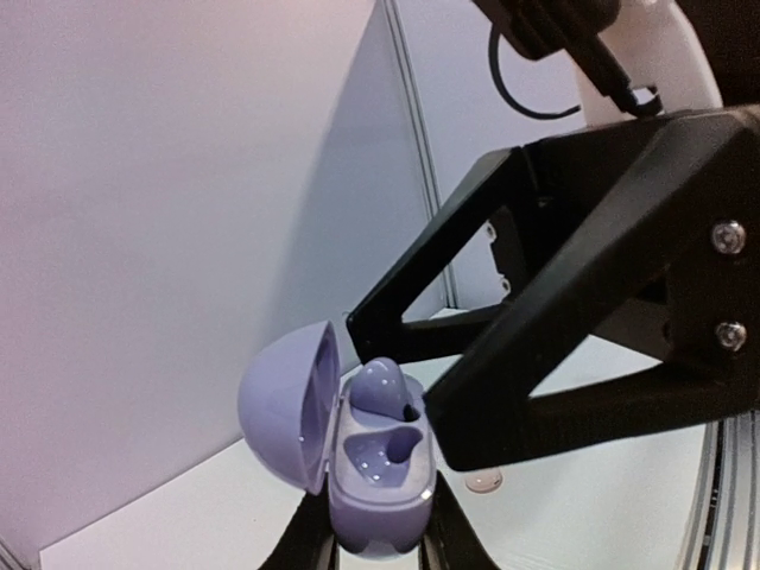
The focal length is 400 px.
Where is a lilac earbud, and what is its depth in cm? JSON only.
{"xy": [378, 385], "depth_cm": 8.7}
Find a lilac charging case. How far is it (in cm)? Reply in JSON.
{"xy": [302, 430], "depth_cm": 6.9}
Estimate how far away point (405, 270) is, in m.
0.110
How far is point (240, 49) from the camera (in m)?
0.649
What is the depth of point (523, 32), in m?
0.094
